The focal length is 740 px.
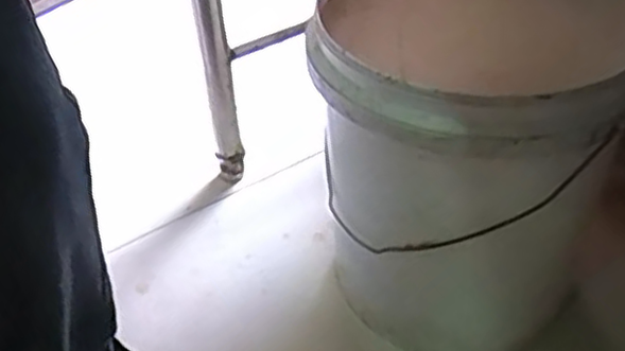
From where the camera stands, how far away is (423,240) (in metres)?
0.704

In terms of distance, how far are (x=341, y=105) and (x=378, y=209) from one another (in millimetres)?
119

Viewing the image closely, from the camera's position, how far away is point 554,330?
867 millimetres

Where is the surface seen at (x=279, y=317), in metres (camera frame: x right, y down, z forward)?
(-0.039, 0.166, 0.876)

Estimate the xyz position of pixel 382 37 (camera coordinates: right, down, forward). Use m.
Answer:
(0.075, -0.148, 0.785)

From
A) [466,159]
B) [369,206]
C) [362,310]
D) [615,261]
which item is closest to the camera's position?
[466,159]

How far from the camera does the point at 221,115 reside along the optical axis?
96.9 centimetres

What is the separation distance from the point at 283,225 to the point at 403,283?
269 millimetres

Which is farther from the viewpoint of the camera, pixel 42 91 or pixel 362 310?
pixel 362 310

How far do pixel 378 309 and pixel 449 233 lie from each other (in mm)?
175

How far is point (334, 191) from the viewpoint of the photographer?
777 millimetres

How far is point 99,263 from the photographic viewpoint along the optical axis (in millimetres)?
582

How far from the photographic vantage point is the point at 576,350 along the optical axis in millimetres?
845

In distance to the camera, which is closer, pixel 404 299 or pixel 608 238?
pixel 404 299

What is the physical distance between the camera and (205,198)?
41.36 inches

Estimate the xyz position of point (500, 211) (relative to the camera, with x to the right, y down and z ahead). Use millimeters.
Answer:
(160, 30, 637)

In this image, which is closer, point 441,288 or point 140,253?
point 441,288

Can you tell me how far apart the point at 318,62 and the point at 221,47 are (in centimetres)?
27.2

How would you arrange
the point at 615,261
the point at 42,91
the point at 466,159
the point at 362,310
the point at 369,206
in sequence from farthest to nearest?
the point at 615,261 > the point at 362,310 > the point at 369,206 > the point at 466,159 > the point at 42,91

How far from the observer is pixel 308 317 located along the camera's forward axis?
34.40 inches

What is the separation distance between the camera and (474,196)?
0.634 metres

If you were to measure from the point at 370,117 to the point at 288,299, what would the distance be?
337 mm

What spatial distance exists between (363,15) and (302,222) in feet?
1.003
